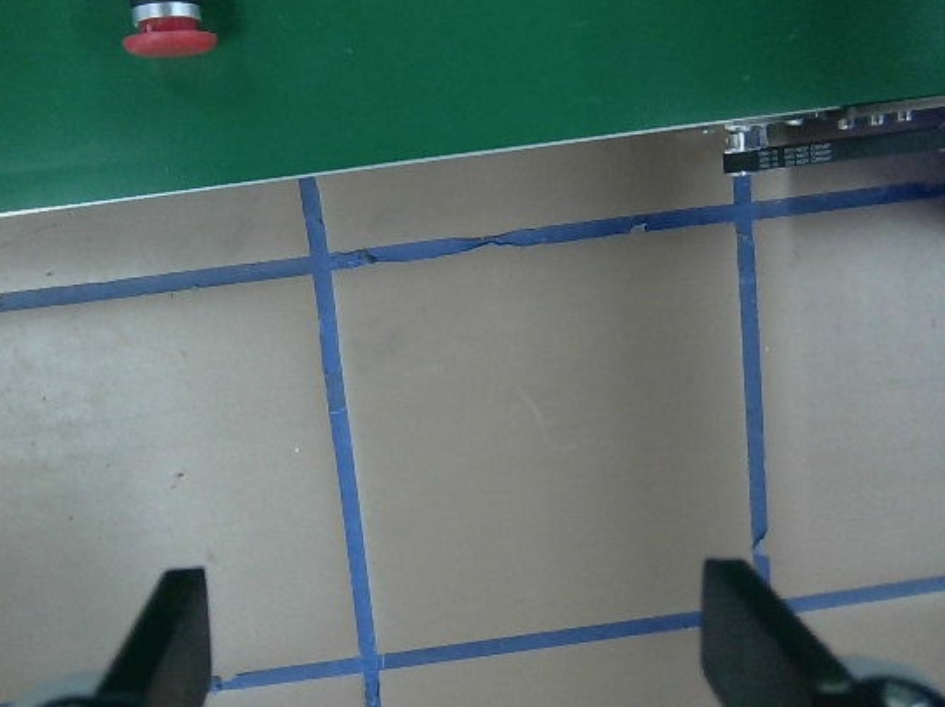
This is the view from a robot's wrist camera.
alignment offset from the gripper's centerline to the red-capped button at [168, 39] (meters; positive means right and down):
(-0.11, -0.14)
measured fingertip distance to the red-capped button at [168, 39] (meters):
0.27
